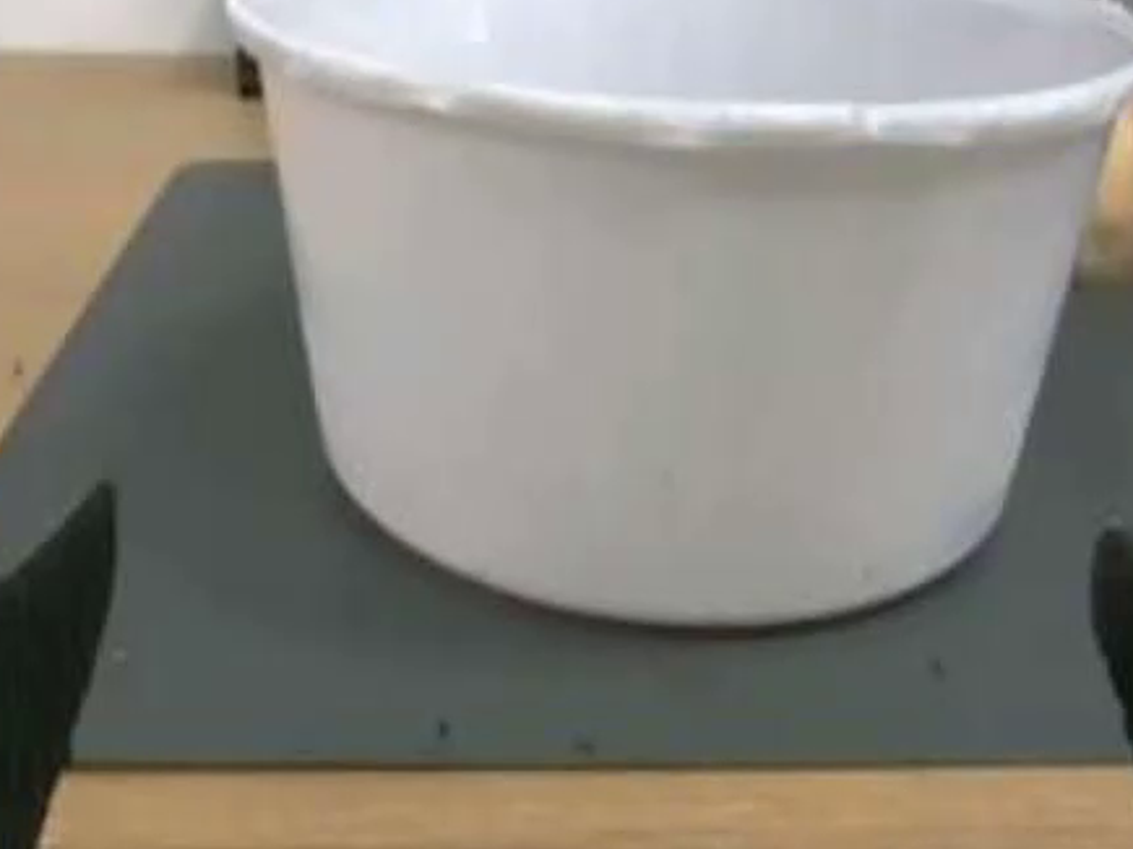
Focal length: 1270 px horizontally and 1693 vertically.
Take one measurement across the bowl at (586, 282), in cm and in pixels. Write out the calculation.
Physical span ~ 17.9 cm
Edge pixels: (295, 282), (1071, 282)
Apparent span = 1071 - 295 = 776 px
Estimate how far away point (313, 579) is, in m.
0.310
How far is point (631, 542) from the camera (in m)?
0.276
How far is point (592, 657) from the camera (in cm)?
28.5
